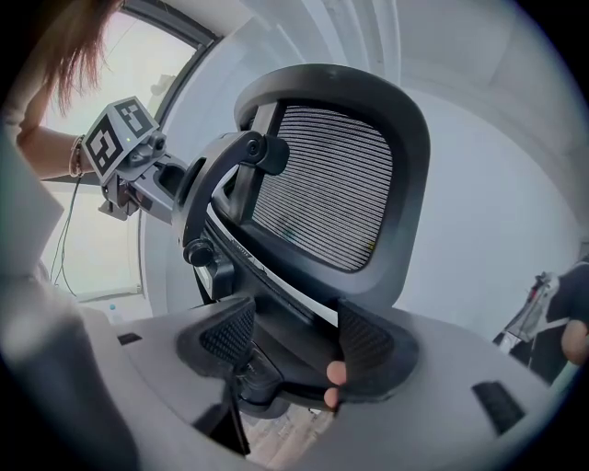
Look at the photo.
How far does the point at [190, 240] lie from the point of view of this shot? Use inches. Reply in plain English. Looking through the camera, the point at [190, 240] is about 3.8 in away.
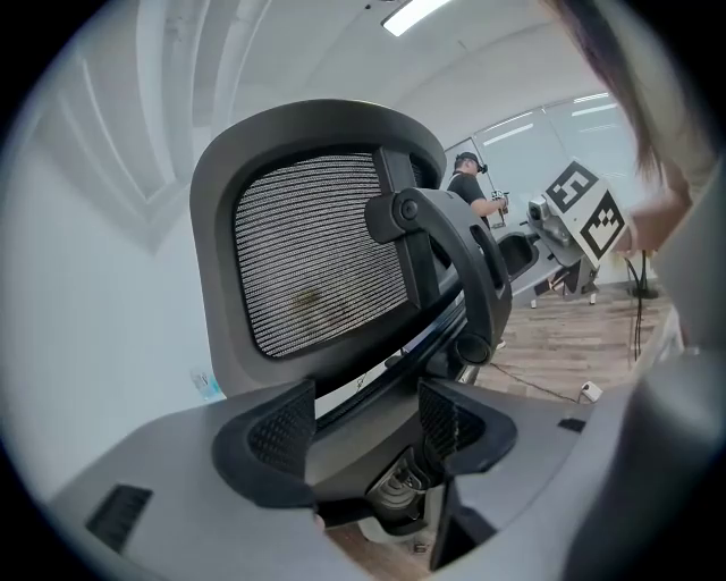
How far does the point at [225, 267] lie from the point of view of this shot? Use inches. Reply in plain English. Looking through the camera, the point at [225, 267] is about 3.0 in away.
